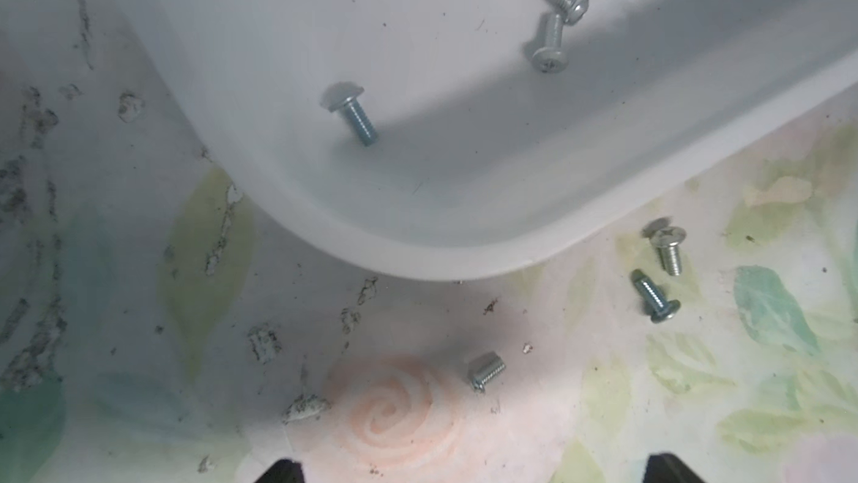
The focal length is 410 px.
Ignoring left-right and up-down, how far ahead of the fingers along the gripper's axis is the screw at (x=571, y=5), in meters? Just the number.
0.088
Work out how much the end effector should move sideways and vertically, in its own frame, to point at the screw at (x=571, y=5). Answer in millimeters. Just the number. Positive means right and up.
(31, 88)
